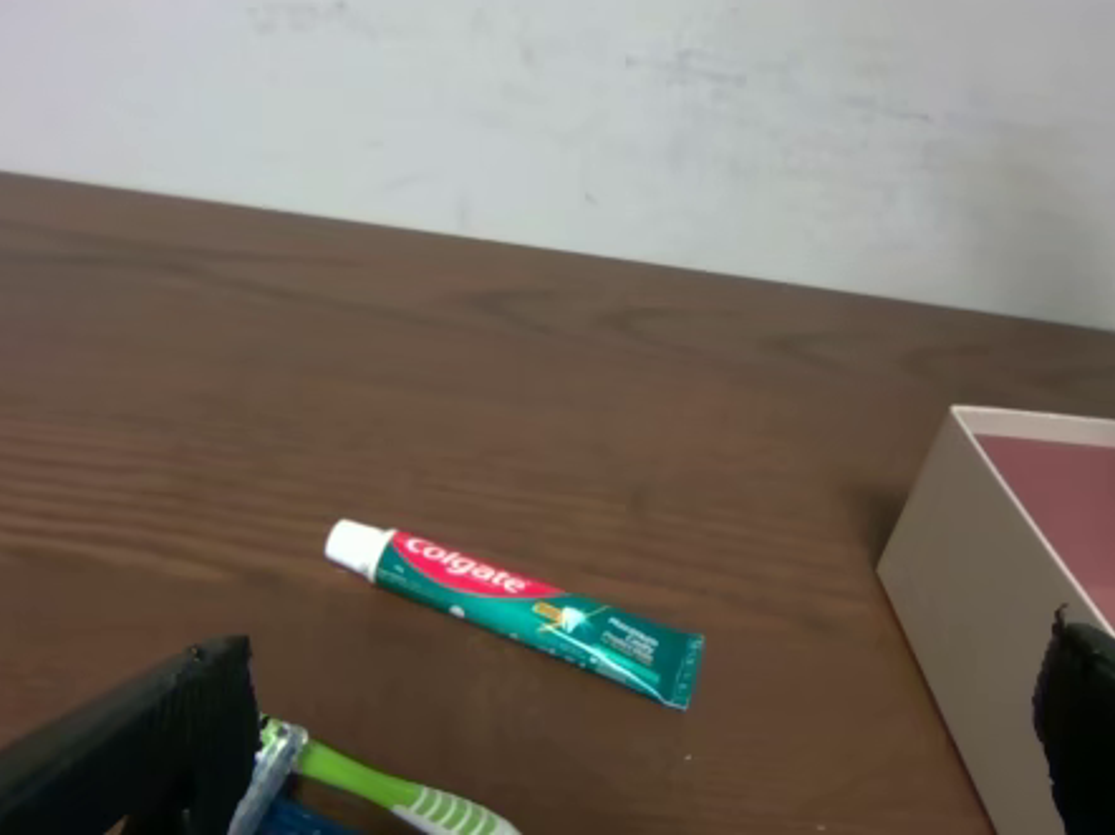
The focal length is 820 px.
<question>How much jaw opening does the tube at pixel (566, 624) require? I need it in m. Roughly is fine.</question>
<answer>0.02 m</answer>
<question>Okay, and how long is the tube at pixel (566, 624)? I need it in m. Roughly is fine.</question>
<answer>0.15 m</answer>
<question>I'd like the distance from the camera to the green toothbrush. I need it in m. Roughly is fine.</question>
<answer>0.24 m</answer>
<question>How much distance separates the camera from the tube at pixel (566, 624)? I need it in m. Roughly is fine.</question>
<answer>0.30 m</answer>
